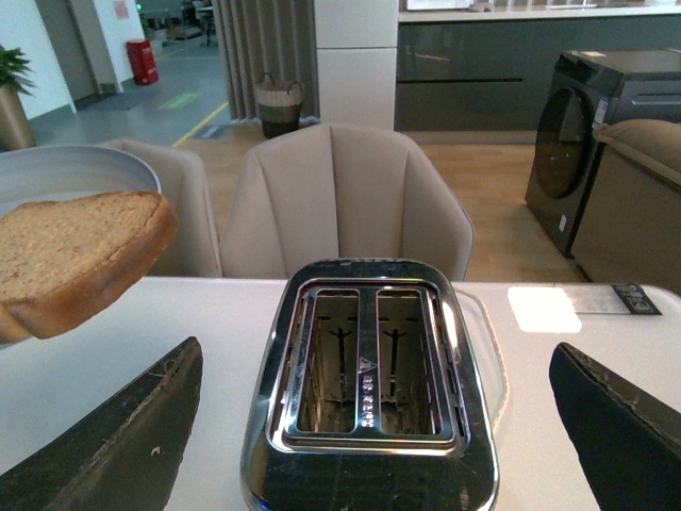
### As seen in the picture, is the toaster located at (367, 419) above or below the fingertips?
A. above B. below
B. below

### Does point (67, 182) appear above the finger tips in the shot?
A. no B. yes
B. yes

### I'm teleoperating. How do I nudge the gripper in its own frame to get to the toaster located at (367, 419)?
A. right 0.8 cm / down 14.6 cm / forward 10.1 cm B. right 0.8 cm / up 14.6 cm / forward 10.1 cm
A. right 0.8 cm / down 14.6 cm / forward 10.1 cm

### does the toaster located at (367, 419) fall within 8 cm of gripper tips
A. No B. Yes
A. No

